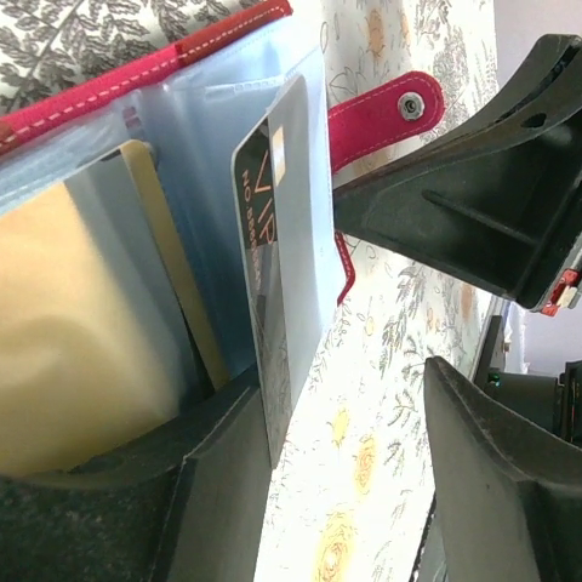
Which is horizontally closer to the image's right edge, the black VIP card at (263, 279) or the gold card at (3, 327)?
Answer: The black VIP card
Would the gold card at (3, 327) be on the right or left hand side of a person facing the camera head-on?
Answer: Right
